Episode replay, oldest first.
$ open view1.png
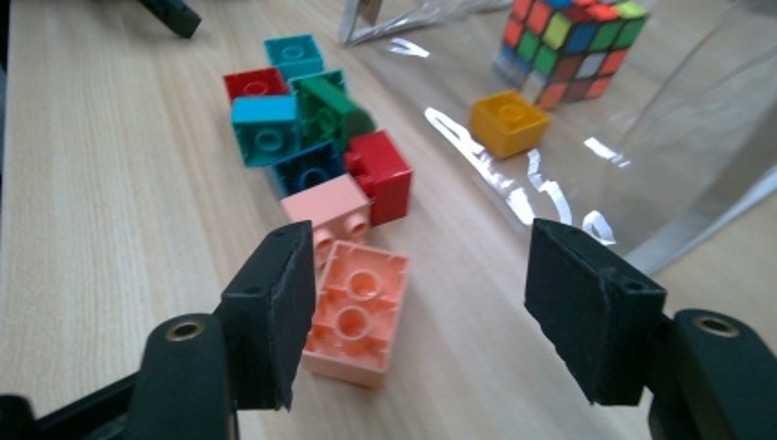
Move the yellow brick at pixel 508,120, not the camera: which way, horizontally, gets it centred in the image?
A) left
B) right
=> A)
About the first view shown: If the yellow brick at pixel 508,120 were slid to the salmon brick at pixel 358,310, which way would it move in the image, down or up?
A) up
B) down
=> B)
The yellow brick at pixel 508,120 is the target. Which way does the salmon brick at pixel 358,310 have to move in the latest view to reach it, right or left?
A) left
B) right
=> B)
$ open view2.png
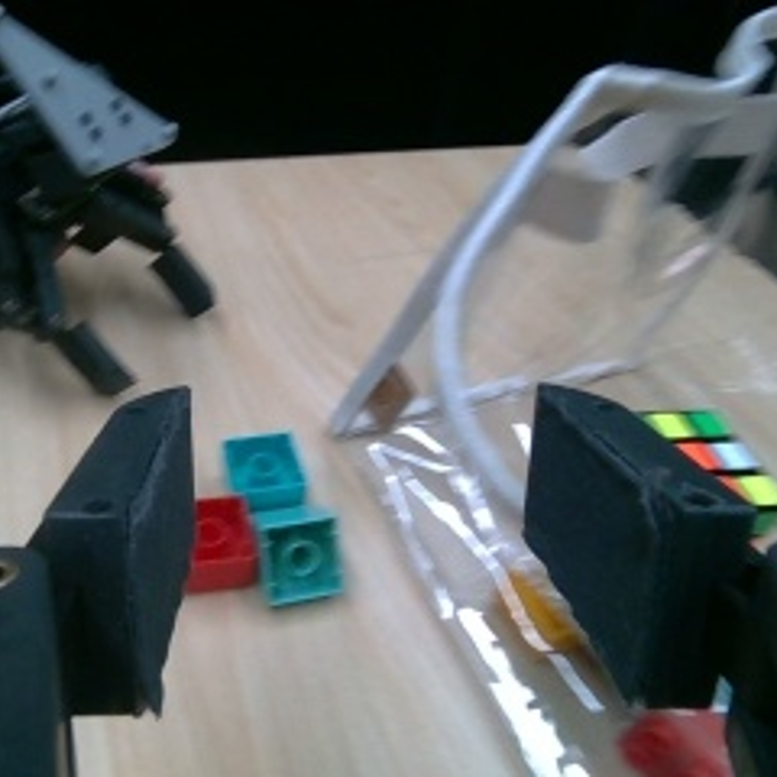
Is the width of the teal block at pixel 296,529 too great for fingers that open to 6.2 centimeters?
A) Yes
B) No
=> B)
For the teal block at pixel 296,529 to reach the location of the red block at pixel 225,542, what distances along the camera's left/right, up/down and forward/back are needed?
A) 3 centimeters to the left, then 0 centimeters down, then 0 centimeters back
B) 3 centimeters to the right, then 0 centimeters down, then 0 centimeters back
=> A)
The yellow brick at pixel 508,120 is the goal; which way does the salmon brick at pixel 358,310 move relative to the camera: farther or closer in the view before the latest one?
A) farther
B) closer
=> A)
